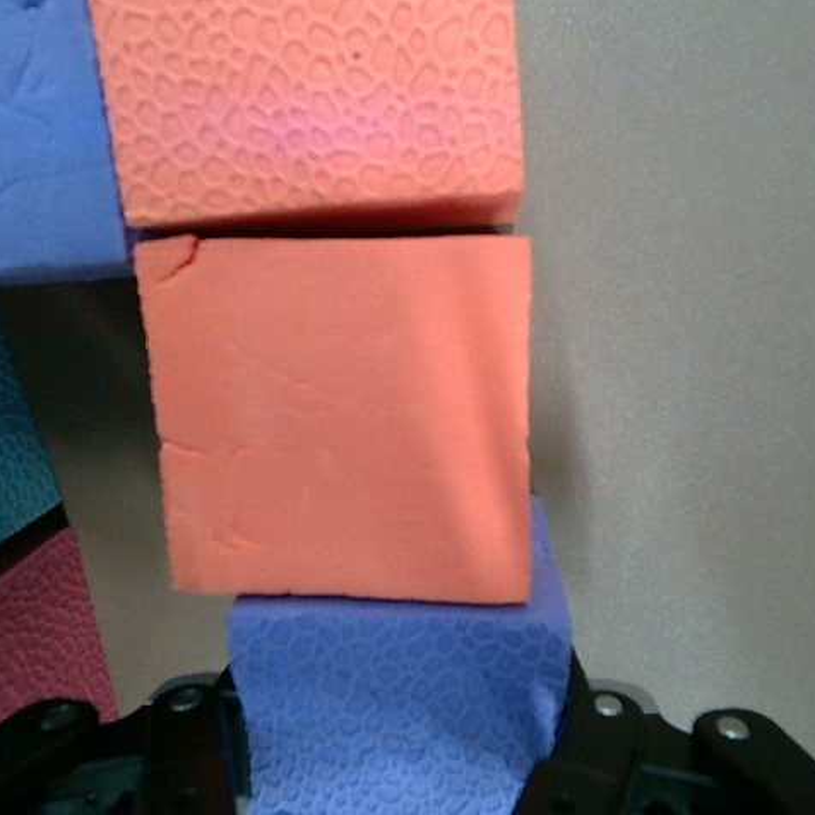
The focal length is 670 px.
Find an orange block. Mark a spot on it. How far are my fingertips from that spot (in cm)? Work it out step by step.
Where the fingertips would meet: at (415, 662), depth ≈ 16.4 cm
Orange block: at (339, 382), depth ≈ 10.6 cm
Ahead = object depth - fingertip depth = 10.6 - 16.4 = -5.8 cm
Right of the fingertips ≈ -0.8 cm
Down from the fingertips ≈ -6.7 cm
Straight-line distance = √(ahead² + right² + down²) = √((-5.8)² + (-0.8)² + (-6.7)²) = 8.9 cm
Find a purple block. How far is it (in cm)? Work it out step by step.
Location: (411, 707)
Opposite edges: (240, 690), (571, 651)
Size in the image = √((571 - 240)² + (690 - 651)²) = 333 px
Real size ≈ 5.8 cm
Depth = focal length × real size / size in the image = 670 × 5.8 / 333 = 11.7 cm
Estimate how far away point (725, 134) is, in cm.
14.5
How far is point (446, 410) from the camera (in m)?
0.106
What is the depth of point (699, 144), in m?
0.146
